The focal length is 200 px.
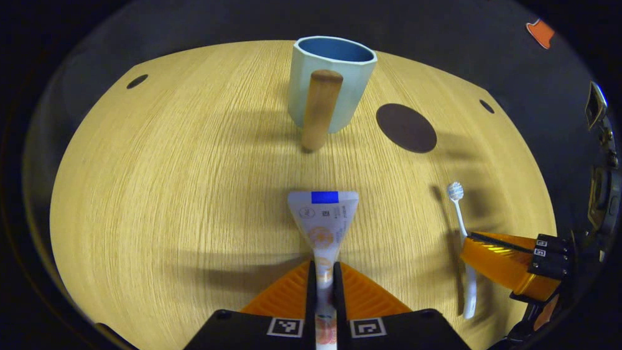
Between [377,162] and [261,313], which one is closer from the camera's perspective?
[261,313]

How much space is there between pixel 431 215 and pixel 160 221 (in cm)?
29.7

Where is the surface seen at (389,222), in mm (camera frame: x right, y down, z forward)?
(78, 54, 183)

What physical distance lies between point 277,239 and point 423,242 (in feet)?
0.490

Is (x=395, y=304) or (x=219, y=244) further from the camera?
(x=219, y=244)

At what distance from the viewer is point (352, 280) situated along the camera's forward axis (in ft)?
0.323

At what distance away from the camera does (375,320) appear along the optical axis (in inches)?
2.23

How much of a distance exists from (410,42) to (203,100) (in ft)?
1.538

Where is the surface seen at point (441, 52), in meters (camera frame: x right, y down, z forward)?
(0.316, -0.354, 0.322)

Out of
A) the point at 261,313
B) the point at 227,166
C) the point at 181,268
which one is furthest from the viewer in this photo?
the point at 227,166

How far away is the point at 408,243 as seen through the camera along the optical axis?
17.3cm

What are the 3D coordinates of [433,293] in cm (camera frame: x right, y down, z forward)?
(12.7, 14.0, 14.3)

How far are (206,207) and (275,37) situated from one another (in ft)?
1.433

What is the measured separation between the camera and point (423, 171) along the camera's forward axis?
0.711 ft

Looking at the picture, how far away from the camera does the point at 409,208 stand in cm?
19.3

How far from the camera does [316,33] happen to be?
34.1cm

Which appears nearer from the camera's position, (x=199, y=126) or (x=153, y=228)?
(x=153, y=228)

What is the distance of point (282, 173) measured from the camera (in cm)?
19.9

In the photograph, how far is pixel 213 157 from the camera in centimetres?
20.4

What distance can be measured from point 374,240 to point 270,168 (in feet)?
0.430

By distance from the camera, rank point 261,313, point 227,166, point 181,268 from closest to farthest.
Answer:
point 261,313, point 181,268, point 227,166

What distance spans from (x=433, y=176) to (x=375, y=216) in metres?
0.104

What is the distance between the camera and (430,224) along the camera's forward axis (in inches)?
7.25
